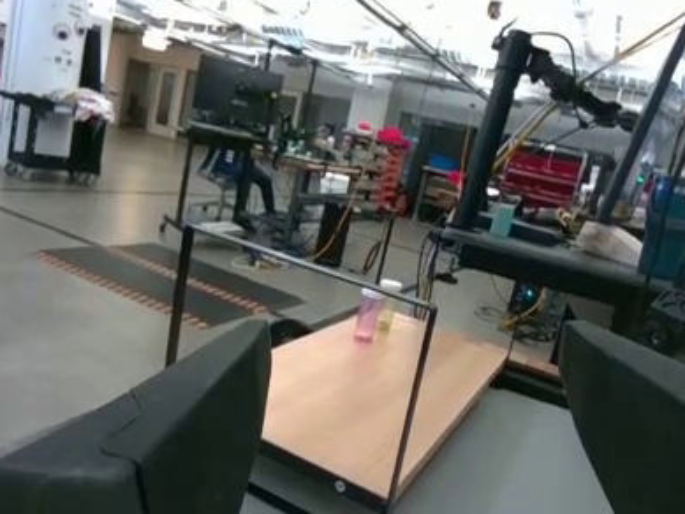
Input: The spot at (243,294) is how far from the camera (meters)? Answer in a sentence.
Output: Along the camera's viewing axis, the spot at (243,294) is 2.744 meters out.
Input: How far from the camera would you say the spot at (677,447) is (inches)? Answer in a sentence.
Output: From where the picture was taken, the spot at (677,447) is about 2.8 inches away.
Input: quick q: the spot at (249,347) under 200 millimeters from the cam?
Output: yes
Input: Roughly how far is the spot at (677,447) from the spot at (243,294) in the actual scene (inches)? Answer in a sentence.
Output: A string stretched from the spot at (677,447) to the spot at (243,294) would measure 107.3 inches.
